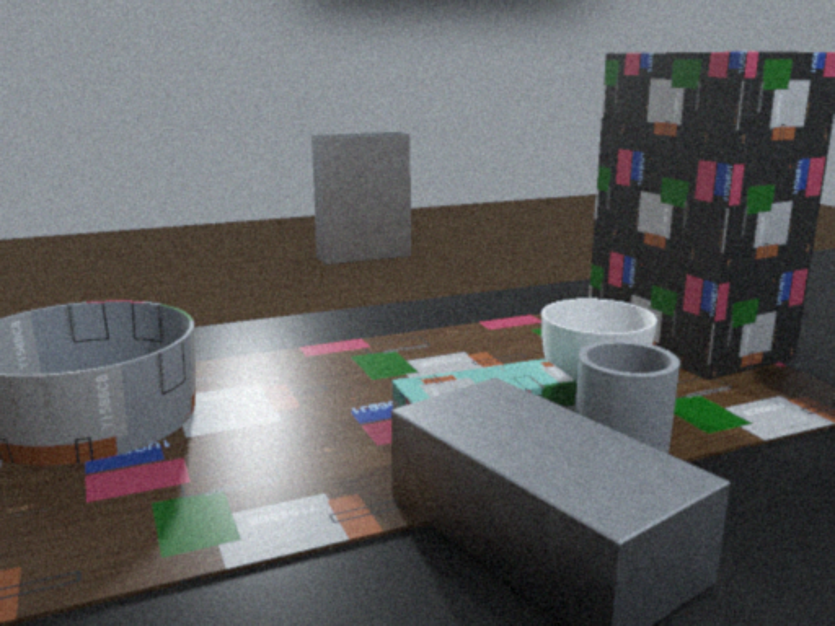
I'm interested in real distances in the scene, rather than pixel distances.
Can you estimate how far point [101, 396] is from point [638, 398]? approximately 30.6 centimeters
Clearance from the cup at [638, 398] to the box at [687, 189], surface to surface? approximately 10.8 centimeters
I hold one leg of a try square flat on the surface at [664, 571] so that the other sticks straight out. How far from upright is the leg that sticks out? approximately 90 degrees
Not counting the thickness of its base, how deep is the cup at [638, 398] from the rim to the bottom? approximately 5.4 centimeters
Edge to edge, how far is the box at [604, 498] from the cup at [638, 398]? approximately 4.2 centimeters
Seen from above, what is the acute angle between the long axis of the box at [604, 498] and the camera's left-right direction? approximately 53 degrees
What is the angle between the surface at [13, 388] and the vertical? approximately 2 degrees
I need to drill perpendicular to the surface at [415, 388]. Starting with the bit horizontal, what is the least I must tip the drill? approximately 89 degrees
